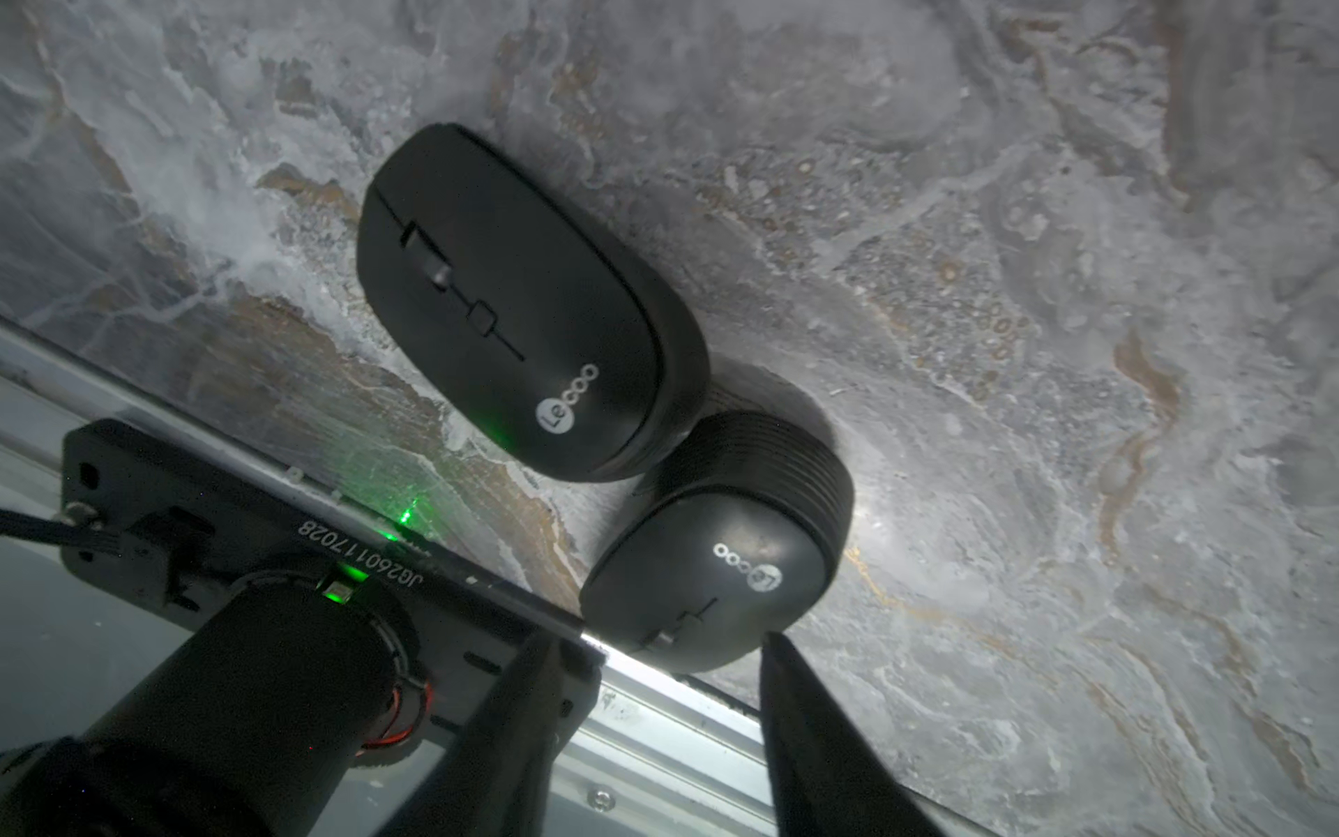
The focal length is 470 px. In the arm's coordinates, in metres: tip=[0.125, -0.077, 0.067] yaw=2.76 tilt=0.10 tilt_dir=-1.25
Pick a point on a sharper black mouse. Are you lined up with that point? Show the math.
Sharper black mouse: at (722, 553)
Where the gripper would land: (670, 545)
Gap right in the picture ≈ 0.014 m
Gap up in the picture ≈ 0.000 m
Picture right, in the arm's axes = (cos(yaw), sin(yaw)) = (cos(2.76), sin(2.76)) = (-0.928, 0.372)
Picture up, in the arm's axes = (-sin(yaw), cos(yaw)) = (-0.372, -0.928)
Move = gap right * picture right + gap up * picture up = 0.014 * (-0.928, 0.372) + 0.000 * (-0.372, -0.928) = (-0.013, 0.005) m
Target = tip + move = (0.125, -0.077) + (-0.013, 0.005) = (0.112, -0.072) m
Length of the move = sqrt((-0.013)^2 + 0.005^2) = 0.014 m
Lined up (within 0.02 m)? 0.014 < 0.02, so yes
